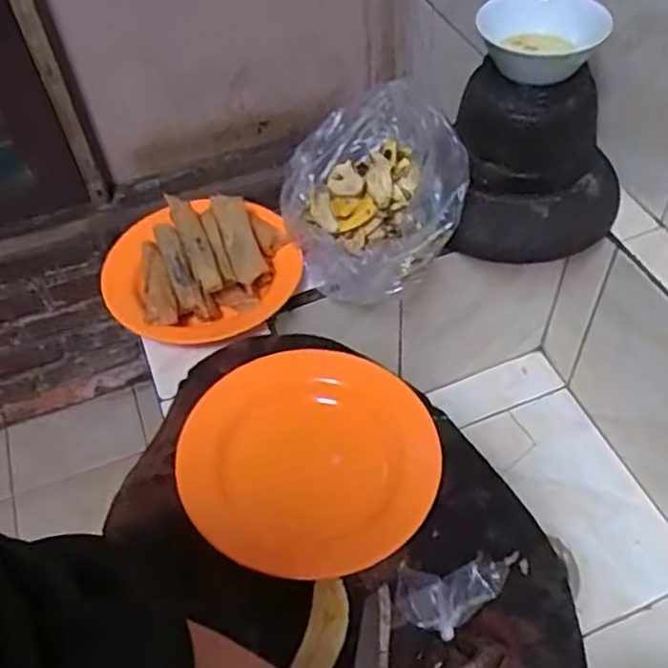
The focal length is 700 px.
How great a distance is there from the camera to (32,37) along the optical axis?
3.346 feet

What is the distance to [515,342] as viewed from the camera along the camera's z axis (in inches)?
39.30

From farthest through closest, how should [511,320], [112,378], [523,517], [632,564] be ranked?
[112,378]
[511,320]
[632,564]
[523,517]

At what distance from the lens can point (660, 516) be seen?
0.870 meters

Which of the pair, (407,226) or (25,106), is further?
(25,106)

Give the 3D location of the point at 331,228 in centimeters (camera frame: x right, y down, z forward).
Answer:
(-0.3, -11.4, 75.6)

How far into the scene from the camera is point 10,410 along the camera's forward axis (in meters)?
1.553

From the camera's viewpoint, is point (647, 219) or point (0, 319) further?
point (0, 319)

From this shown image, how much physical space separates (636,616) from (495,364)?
371 mm

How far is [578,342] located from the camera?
3.159ft

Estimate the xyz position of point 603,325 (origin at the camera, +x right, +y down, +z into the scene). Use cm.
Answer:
(34.6, -1.0, 89.7)

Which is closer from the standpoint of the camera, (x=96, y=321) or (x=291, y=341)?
(x=291, y=341)

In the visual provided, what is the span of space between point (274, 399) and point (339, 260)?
0.166 m

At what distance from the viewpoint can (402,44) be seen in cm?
124.1

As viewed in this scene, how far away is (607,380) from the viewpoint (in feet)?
3.063

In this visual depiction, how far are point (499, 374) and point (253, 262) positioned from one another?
0.450 m

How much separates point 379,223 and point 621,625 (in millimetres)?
533

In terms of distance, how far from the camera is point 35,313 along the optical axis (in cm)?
139.6

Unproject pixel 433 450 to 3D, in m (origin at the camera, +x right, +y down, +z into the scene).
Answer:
(0.081, 0.095, 0.570)

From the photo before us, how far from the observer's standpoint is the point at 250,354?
661 mm

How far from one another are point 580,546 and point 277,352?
1.561 feet

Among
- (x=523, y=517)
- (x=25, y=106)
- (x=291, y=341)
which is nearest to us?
(x=523, y=517)

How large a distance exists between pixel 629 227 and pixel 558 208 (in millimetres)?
111
